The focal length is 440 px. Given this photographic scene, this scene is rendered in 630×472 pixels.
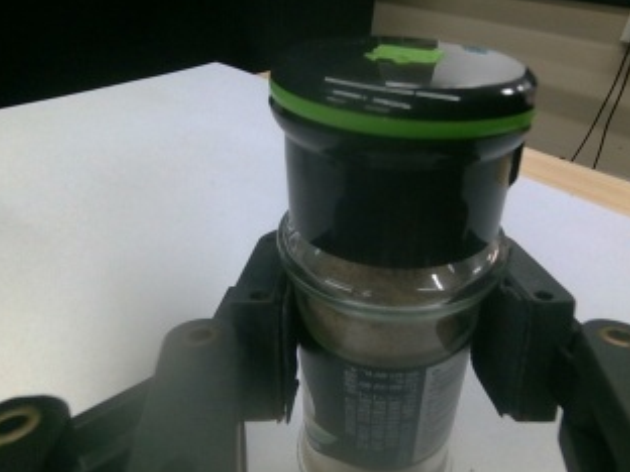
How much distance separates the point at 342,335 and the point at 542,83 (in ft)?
4.517

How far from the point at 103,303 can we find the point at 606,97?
50.81 inches

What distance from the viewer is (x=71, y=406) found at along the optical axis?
0.158 meters

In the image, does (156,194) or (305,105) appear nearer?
(305,105)

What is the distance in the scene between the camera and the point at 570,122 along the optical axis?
1.207 metres

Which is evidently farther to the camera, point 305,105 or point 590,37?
point 590,37

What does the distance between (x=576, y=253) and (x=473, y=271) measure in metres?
0.202

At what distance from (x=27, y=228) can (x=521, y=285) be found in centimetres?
25.5

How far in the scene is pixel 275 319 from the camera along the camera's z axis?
0.234 feet

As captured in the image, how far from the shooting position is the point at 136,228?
244 mm

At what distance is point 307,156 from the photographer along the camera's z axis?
2.33 inches

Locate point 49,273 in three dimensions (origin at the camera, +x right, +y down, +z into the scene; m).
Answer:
(-0.125, 0.018, 0.214)

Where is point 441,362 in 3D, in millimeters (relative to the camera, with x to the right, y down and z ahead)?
(21, 21, 73)

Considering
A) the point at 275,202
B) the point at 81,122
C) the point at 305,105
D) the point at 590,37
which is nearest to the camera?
the point at 305,105

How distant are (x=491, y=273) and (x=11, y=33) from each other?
2.554 ft

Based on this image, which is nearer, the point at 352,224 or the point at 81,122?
the point at 352,224

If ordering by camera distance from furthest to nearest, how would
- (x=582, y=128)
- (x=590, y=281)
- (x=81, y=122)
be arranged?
(x=582, y=128), (x=81, y=122), (x=590, y=281)

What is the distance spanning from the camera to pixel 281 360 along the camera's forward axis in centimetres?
7.3

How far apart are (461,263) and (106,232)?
0.220 metres

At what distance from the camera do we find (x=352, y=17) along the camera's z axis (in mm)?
1119

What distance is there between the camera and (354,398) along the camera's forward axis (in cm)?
7.6

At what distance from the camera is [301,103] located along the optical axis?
54mm

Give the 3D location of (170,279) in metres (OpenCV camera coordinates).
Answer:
(-0.068, 0.021, 0.212)
